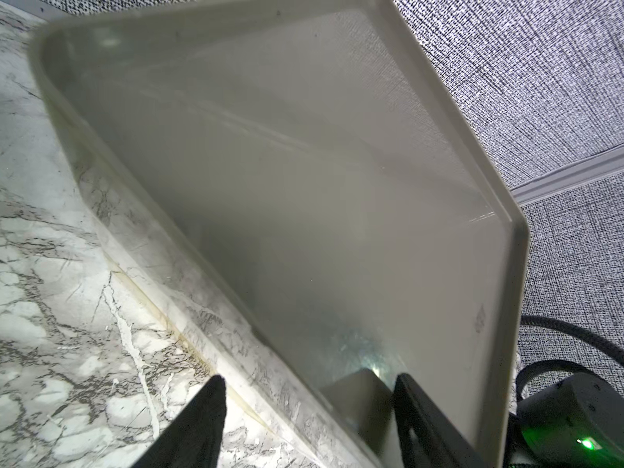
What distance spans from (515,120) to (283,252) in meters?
0.57

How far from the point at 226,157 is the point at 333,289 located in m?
0.06

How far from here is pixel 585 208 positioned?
603mm

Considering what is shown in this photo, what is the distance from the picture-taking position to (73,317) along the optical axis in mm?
199

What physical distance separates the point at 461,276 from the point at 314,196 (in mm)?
98

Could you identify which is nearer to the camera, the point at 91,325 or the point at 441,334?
the point at 441,334

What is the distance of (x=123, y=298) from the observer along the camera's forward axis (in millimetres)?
220

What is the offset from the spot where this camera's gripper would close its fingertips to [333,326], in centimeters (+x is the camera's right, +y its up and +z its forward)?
(1.2, 1.9, 0.2)

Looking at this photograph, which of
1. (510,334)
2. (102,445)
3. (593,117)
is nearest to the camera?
(510,334)

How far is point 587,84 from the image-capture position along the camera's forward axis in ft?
1.37

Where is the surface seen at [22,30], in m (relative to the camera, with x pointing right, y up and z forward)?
(-0.264, 0.174, 0.227)

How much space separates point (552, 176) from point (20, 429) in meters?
0.92

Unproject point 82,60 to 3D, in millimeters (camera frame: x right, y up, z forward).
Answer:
(-59, 42, 65)

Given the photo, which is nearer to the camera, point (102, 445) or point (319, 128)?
point (319, 128)

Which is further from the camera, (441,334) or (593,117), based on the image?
(593,117)

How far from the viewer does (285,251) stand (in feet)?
0.30

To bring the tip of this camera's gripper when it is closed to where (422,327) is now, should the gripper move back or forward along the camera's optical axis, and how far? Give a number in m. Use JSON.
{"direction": "forward", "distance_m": 0.025}

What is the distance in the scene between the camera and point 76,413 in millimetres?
186

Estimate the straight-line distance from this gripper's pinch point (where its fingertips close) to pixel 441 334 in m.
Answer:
0.07

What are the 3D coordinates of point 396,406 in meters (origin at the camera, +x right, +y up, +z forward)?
(0.029, -0.055, 0.090)

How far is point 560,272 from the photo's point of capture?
61.7 centimetres

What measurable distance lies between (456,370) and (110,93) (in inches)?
6.49

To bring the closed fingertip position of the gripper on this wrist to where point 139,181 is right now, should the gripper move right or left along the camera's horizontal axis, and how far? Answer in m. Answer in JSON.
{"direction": "left", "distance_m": 0.041}

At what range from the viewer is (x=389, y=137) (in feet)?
0.46

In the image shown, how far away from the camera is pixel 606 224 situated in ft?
1.88

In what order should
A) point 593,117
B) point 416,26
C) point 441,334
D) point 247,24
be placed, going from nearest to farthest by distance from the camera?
point 247,24 → point 441,334 → point 416,26 → point 593,117

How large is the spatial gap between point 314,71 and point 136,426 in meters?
0.27
